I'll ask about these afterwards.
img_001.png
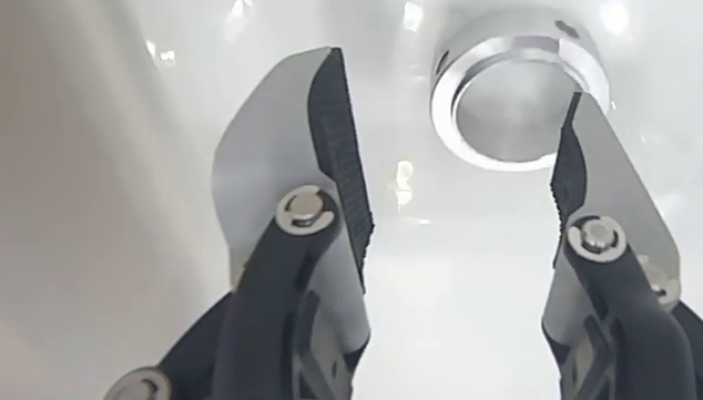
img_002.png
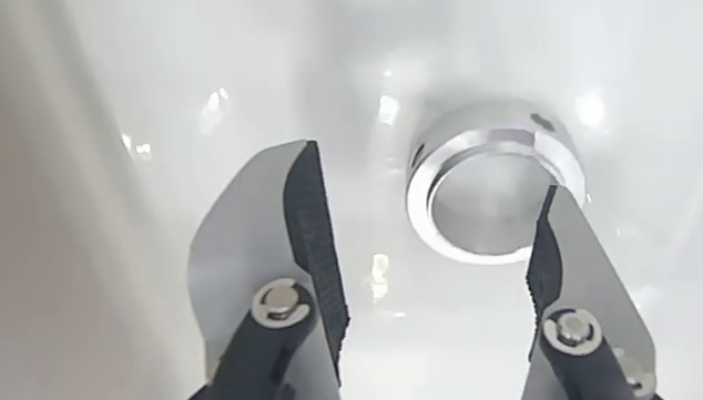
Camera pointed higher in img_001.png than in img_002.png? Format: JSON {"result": "no"}
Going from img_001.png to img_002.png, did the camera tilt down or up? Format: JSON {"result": "up"}
